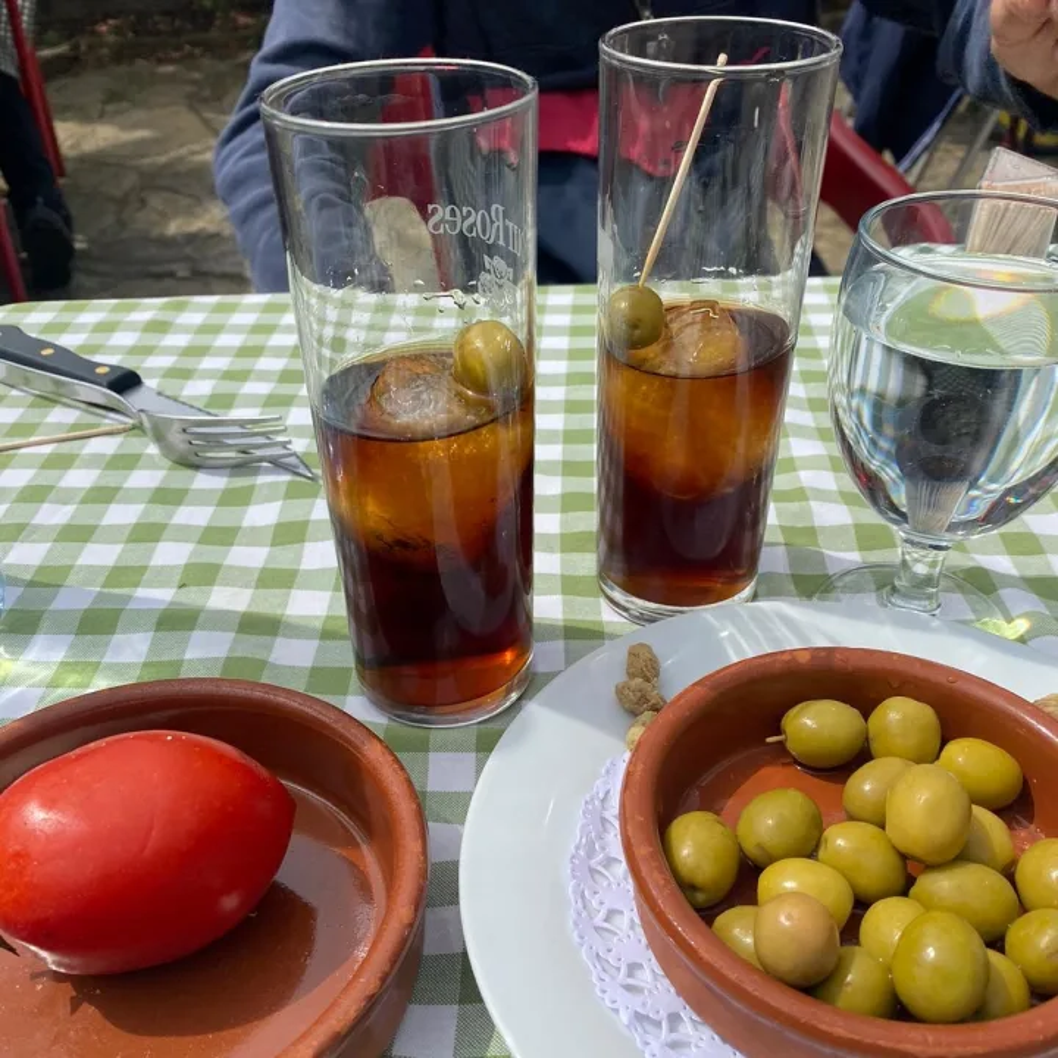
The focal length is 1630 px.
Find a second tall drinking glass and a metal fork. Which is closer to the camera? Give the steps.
Second tall drinking glass: at (704, 291), depth: about 43.1 cm
Metal fork: at (216, 438), depth: about 51.5 cm
Comparison: 43.1 < 51.5
Answer: second tall drinking glass
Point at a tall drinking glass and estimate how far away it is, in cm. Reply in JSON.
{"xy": [420, 360], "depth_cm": 38.8}
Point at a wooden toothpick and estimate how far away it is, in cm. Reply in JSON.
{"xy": [681, 172], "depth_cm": 40.1}
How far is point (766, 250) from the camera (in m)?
0.42
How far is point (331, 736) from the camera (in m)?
0.36
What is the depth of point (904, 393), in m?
0.41
